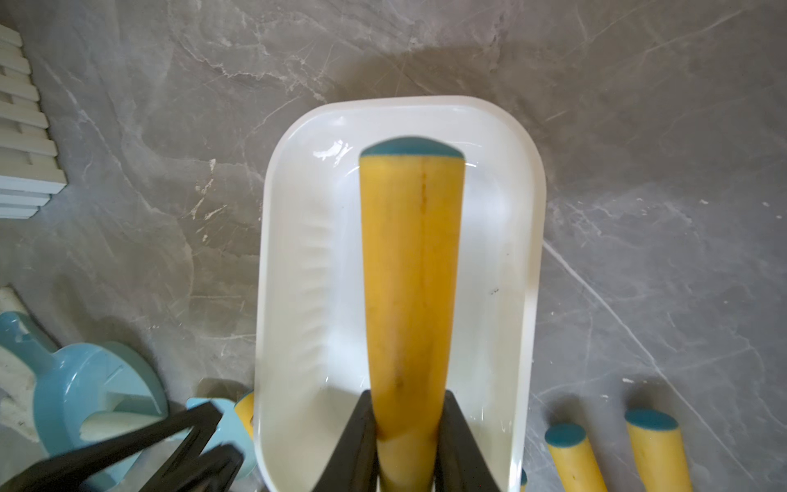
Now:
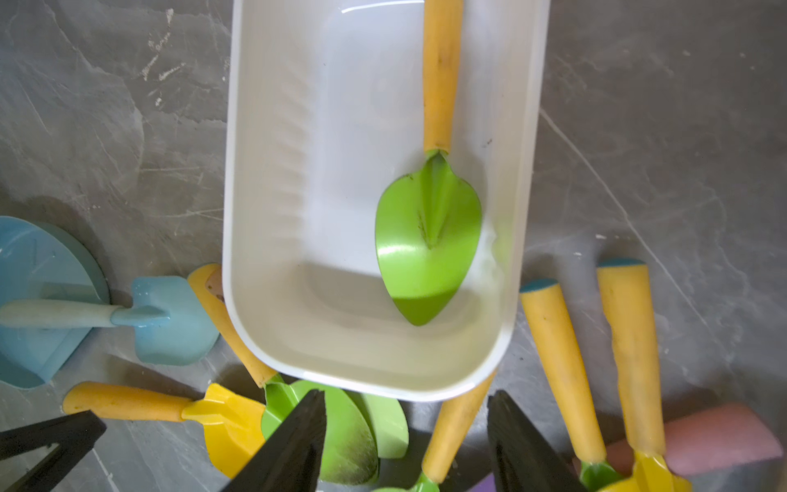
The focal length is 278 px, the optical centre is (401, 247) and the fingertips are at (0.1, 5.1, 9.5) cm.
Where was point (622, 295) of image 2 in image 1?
[655, 460]
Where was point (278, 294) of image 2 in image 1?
[300, 426]
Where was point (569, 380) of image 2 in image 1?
out of view
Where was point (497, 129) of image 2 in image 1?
[503, 281]
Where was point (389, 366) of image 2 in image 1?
out of view
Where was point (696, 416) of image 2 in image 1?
out of view
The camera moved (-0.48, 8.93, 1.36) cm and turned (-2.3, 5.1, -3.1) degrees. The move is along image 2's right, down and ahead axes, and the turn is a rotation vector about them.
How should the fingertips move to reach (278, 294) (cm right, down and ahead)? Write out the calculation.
In image 1: (300, 426)
Lens distortion: small
Corrected for the turn = (300, 426) rotated by (2.3, -5.1, 3.1) degrees = (264, 411)
Parallax in y = 411 - 294 = 117 px
Pixels from centre = 411 - 247 = 164 px
Depth = (focal length * move down - pixels from centre * move ahead) / parallax = (278 * 8.93 - 164 * 1.36) / 117 = (2482.54 - 223.04) / 117 = 2259.5 / 117 = 19.3 cm
Right of the camera ~ -8.6 cm
Down from the camera ~ 3.1 cm
From the fingertips = (right, down, depth) - fingertips = (-8.6, 3.1, 19.3) - (0.1, 5.1, 9.5) = (-8.7, -2.0, 9.8) cm
Between the fingers? no
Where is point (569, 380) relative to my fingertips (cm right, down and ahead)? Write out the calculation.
In image 1: out of view, so can't triangulate
Depth ~ 17.1 cm
Right of the camera ~ 10.4 cm
Down from the camera ~ 7.7 cm
From the fingertips = (right, down, depth) - fingertips = (10.4, 7.7, 17.1) - (0.1, 5.1, 9.5) = (10.3, 2.6, 7.6) cm
Between the fingers? no
